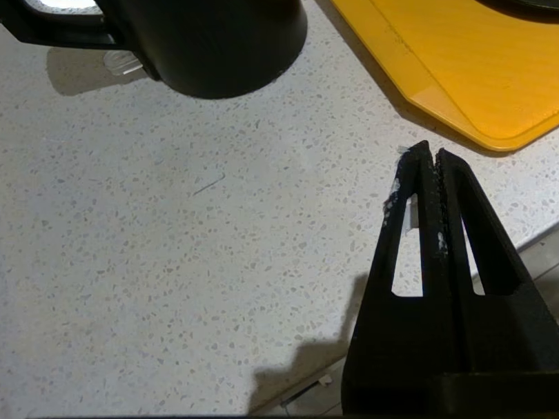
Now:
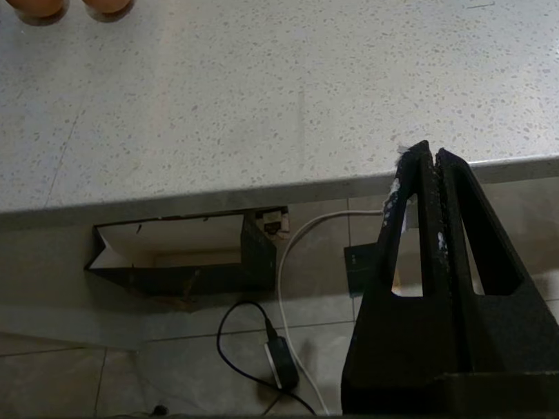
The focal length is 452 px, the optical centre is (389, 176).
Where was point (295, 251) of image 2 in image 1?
hidden
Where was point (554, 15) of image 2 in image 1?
[295, 165]
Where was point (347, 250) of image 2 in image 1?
hidden
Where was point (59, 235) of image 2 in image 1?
out of view
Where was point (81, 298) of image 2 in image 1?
out of view
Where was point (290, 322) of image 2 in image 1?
out of view
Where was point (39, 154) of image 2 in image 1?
out of view
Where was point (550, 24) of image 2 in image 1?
[293, 179]
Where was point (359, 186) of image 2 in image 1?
out of view
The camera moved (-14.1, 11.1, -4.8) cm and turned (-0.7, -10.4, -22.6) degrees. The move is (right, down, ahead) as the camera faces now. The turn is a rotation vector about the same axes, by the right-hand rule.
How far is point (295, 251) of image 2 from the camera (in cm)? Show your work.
In image 1: hidden, so can't triangulate
Depth ≈ 116.3 cm
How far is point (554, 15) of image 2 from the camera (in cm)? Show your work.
In image 1: (295, 165)
Lens distortion: small
Corrected for the turn = (295, 165) rotated by (0.7, 10.4, 22.6) degrees = (388, 141)
Disparity in x = 388 - 554 = -166 px
Pixels from centre = 388 - 389 = -1 px
Depth = (focal length * move right - pixels from centre * move ahead) / disparity = (452 * (-14.1) - (-1) * (-4.8)) / (-166) = (-6373.2 - 4.8) / (-166) = -6378 / (-166) = 38.4 cm
